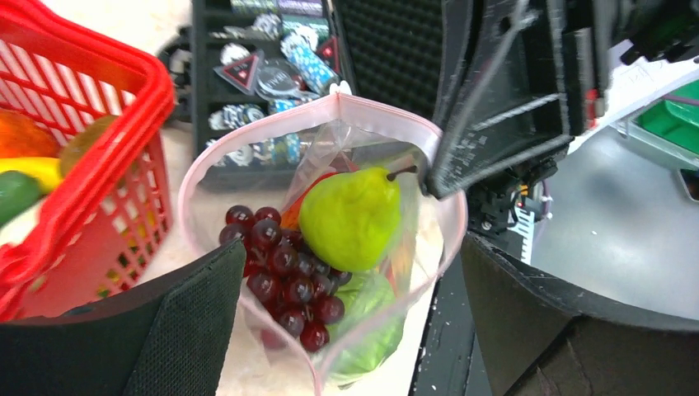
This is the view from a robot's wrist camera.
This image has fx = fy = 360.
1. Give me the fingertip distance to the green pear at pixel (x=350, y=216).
6 centimeters.
